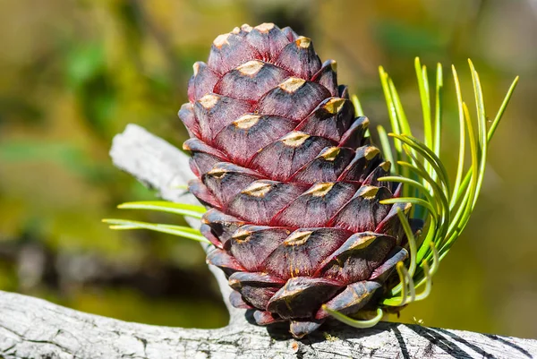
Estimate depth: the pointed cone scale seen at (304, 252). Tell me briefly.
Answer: It's roughly 7.7 inches from the lens.
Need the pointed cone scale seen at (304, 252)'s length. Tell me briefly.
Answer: Looks like 0.8 inches.
